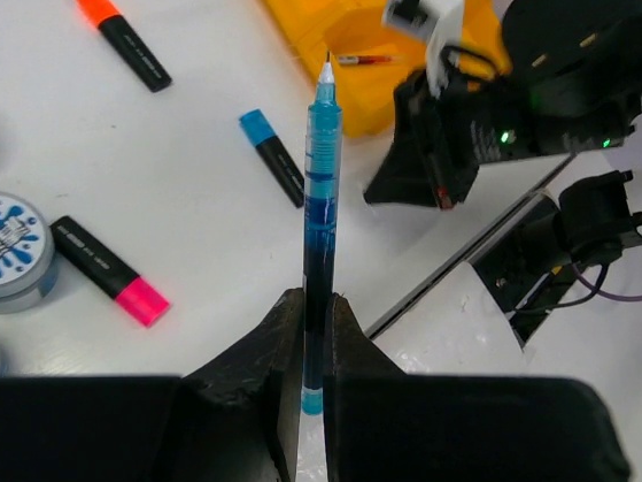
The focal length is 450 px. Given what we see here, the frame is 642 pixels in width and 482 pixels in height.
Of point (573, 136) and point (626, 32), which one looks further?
point (573, 136)

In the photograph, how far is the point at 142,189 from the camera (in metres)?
0.391

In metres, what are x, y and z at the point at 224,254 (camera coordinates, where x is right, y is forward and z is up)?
(-0.085, 0.403, -0.012)

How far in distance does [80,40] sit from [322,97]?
39.2cm

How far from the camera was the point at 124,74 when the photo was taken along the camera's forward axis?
0.419 metres

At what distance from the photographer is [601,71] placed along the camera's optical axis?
0.228 m

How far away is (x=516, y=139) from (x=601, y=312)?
43.3 cm

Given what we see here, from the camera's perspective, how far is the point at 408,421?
0.103 feet

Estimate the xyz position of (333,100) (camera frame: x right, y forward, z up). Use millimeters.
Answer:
(3, 117, 36)

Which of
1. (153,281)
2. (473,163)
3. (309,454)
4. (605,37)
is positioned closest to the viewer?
(309,454)

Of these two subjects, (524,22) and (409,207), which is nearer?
(524,22)

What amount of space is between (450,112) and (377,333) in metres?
0.224

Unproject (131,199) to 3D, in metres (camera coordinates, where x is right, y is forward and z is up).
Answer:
(-0.159, 0.384, 0.035)

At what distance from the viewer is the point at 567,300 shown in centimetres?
58.2

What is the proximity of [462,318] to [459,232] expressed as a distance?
0.347 feet

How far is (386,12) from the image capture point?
1.001 ft

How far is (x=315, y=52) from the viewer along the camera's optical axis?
0.479m

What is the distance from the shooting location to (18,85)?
1.233ft

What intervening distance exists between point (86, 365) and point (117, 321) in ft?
0.122

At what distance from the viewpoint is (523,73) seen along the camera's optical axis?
0.230m

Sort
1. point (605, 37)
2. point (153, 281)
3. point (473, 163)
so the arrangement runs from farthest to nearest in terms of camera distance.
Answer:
point (153, 281) > point (473, 163) > point (605, 37)

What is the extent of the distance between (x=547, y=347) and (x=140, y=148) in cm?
50.4

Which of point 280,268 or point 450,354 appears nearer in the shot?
point 280,268
